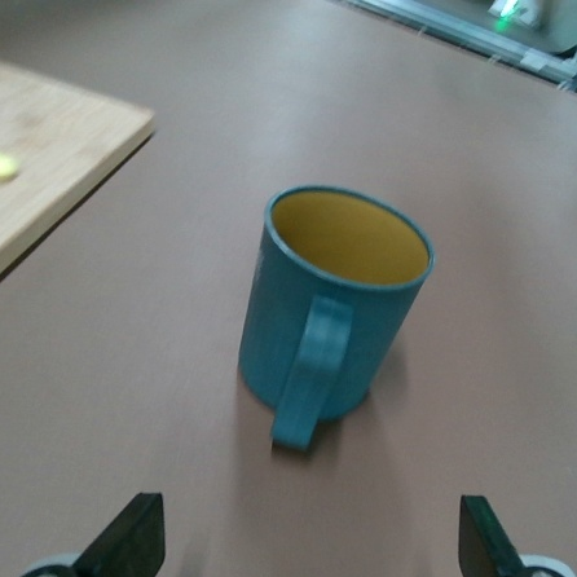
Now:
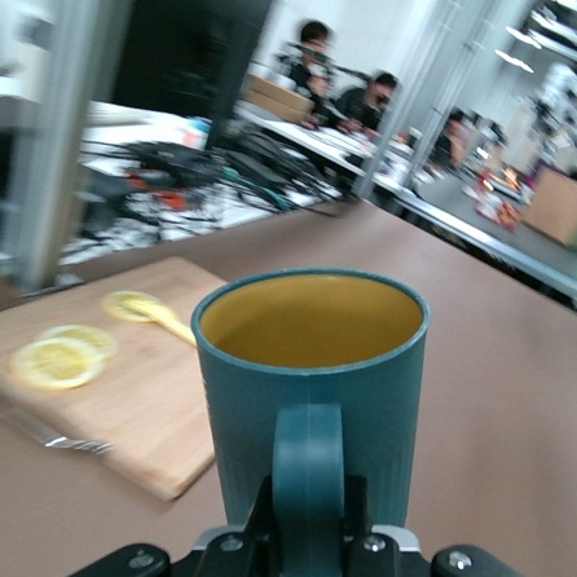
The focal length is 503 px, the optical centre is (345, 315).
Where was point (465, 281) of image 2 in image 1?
[361, 40]
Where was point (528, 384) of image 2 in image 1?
[454, 142]
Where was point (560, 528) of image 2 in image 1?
[518, 297]
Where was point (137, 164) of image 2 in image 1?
out of view
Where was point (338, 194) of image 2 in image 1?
out of view
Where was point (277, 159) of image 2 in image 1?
out of view
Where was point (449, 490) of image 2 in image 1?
hidden
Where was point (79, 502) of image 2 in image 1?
out of view
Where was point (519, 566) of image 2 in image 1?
[475, 355]
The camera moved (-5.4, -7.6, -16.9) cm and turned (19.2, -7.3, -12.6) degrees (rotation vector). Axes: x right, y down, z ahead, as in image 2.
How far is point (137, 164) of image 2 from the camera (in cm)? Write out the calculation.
Same point in image 1: out of view, so can't triangulate
Depth by eye ≈ 91.5 cm
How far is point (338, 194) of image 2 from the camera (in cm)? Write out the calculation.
Same point in image 1: out of view, so can't triangulate
Depth by eye ≈ 147.7 cm
